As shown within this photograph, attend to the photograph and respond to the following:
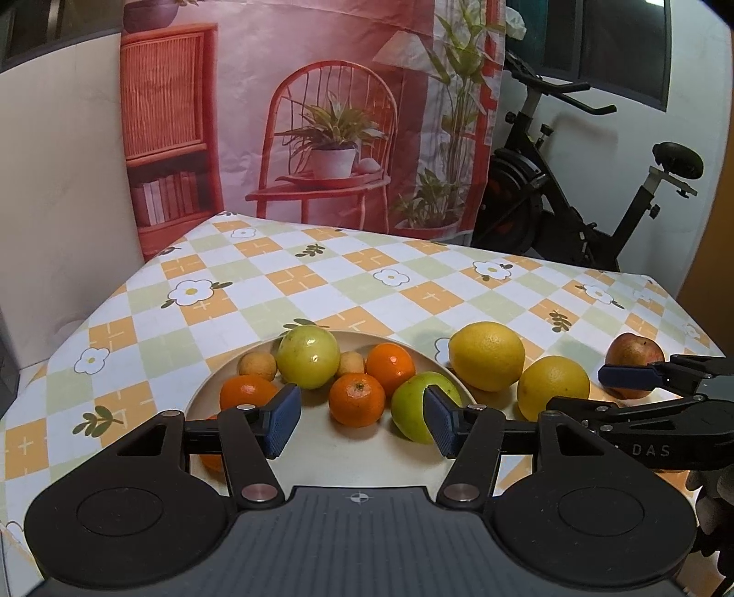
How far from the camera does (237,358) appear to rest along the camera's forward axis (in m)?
0.245

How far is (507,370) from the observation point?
241 mm

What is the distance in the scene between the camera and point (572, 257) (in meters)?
1.129

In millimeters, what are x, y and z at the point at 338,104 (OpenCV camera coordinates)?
(-58, -538, 783)

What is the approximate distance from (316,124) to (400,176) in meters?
0.350

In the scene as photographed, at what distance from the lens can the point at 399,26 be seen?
72.5 cm

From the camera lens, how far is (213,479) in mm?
173

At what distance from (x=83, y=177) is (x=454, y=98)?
1.205m

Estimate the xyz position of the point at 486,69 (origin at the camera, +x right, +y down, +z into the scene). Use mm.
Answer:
(460, -883, 974)

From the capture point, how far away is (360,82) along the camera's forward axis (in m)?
0.779

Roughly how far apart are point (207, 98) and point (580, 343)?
2.649ft

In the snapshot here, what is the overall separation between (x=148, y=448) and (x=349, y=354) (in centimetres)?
18.9

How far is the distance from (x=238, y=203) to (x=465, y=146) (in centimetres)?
84.2

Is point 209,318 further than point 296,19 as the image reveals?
No

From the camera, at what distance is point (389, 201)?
106.6 cm

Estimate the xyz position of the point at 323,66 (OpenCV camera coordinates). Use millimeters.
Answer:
(-93, -607, 697)

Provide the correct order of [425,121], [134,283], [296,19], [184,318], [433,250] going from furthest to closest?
[425,121] → [296,19] → [433,250] → [134,283] → [184,318]

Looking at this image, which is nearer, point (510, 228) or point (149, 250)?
point (149, 250)

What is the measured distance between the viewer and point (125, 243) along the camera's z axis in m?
0.867

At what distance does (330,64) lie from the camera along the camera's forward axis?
704 mm

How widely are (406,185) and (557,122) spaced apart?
0.901m

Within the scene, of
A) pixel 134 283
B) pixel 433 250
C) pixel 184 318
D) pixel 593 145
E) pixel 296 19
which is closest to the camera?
pixel 184 318
